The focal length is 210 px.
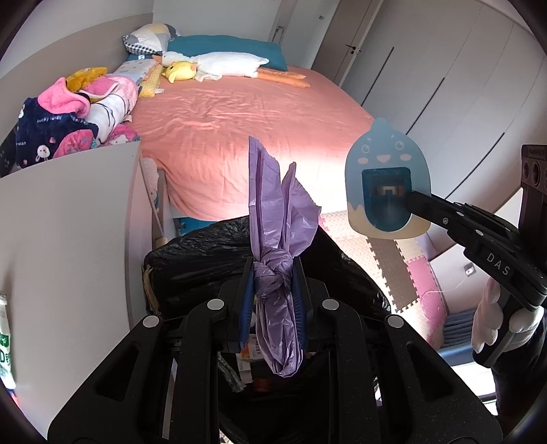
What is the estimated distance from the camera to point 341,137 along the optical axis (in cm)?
103.9

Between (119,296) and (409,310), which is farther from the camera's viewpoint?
(409,310)

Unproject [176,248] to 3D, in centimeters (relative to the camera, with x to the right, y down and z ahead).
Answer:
(-15.7, 4.9, 31.2)

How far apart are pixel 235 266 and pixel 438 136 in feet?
6.274

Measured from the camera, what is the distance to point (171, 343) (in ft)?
0.211

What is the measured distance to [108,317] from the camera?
0.490ft

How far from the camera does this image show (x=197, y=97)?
951 mm

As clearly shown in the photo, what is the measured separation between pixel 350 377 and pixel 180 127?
95.0cm

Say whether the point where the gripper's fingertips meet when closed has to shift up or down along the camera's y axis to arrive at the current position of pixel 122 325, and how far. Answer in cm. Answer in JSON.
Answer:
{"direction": "down", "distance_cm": 7.5}

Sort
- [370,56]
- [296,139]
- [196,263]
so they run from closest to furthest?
1. [196,263]
2. [296,139]
3. [370,56]

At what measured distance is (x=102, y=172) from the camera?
0.235 meters

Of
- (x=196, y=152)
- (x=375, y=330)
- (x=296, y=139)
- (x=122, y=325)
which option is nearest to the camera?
(x=375, y=330)

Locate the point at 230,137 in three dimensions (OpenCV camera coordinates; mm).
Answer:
(-185, -339, 825)

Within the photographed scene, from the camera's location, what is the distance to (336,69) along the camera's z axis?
2.150 m

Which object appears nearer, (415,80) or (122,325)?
(122,325)

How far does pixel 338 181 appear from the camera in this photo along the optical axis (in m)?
0.907

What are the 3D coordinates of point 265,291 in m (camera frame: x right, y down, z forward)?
(-0.005, 0.040, 0.111)

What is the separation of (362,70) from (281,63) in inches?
41.46

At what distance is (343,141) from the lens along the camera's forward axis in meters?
1.026

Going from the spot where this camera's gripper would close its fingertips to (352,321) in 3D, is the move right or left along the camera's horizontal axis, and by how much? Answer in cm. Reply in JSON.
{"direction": "right", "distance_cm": 2.9}

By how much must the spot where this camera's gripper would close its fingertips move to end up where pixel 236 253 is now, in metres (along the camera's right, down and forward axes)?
(-0.068, 0.028, 0.236)

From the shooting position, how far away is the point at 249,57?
1161 mm

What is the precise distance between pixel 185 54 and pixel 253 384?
182.3 cm

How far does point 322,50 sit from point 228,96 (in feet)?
7.650

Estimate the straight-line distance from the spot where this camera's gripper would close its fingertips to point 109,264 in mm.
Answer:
193

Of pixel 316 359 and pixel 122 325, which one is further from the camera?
pixel 316 359

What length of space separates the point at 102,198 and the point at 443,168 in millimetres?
2050
